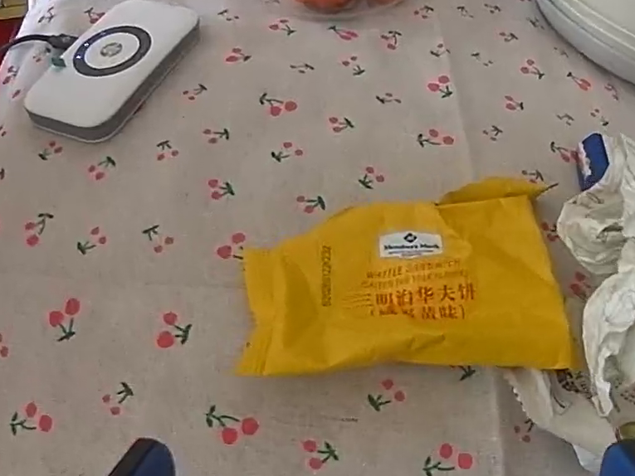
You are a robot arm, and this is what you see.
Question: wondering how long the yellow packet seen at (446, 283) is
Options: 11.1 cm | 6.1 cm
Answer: 11.1 cm

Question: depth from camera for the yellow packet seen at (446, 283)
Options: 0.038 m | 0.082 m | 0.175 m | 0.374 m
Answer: 0.175 m

